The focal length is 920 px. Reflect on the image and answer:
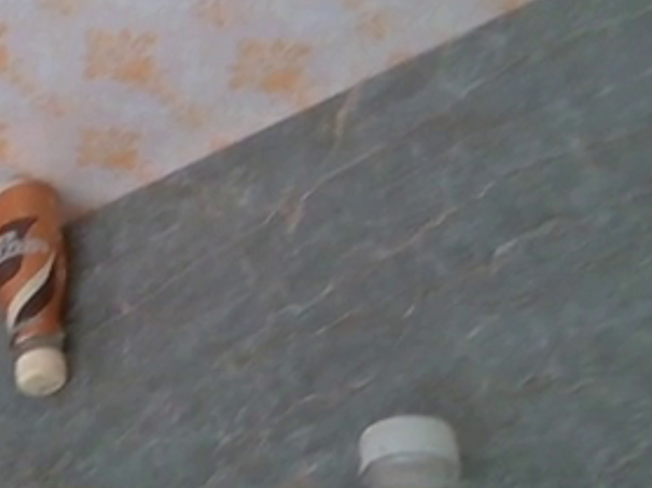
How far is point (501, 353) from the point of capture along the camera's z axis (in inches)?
16.89

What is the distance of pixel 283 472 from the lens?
46.3cm

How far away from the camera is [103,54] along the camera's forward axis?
22.09 inches

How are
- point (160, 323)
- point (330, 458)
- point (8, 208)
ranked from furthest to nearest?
point (8, 208) > point (160, 323) > point (330, 458)

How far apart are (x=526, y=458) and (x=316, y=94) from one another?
0.281 metres

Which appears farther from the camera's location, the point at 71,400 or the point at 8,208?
the point at 8,208

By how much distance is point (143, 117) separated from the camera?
0.609 metres

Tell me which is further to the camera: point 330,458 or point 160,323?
point 160,323

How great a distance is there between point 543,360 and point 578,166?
98 millimetres

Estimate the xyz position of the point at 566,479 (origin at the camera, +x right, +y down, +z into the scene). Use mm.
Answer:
(94, 94, 385)

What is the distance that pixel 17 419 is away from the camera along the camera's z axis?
0.608 metres

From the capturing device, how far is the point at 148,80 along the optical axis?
0.581 meters

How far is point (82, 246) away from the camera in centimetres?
66.4

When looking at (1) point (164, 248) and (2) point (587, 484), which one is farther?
(1) point (164, 248)

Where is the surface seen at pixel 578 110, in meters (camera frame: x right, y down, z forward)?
(0.121, -0.065, 0.469)

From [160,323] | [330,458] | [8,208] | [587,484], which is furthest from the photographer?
[8,208]

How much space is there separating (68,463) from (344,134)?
26.6 centimetres

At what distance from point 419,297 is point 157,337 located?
0.598 ft

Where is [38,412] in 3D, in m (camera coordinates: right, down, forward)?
(-0.195, 0.115, 0.601)

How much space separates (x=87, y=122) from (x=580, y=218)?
13.24 inches

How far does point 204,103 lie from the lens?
0.598 meters

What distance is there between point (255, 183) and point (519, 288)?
0.672 feet

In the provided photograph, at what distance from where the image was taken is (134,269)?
0.613 meters
